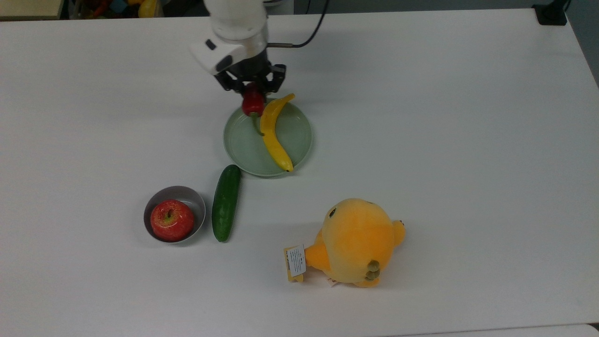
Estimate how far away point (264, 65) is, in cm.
73.7
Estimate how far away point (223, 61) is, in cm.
65.6
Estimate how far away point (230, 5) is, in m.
0.57
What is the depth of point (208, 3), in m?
0.59
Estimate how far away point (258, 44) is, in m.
0.67
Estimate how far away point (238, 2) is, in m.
0.57
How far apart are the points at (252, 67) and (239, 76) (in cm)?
5.8
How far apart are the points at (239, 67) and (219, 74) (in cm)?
8.1
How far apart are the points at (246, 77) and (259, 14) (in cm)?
17.2
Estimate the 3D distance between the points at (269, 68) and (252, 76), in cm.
3.4
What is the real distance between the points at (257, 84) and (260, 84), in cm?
0.6
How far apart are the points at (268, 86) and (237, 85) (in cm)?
6.1
